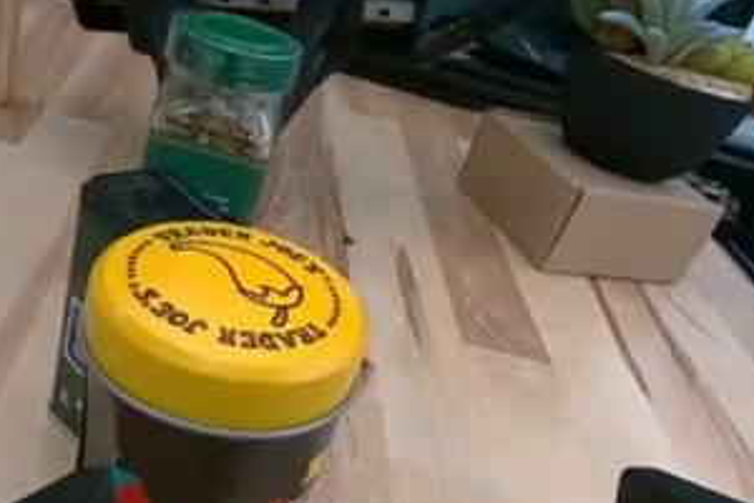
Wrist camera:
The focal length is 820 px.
In the real world, how wide is the yellow lid at (222, 310)?
A: 47 mm B: 29 mm

A: 47 mm

Looking at this photo, what's the depth of the yellow lid at (222, 310)?
A: 242 mm B: 134 mm

B: 134 mm

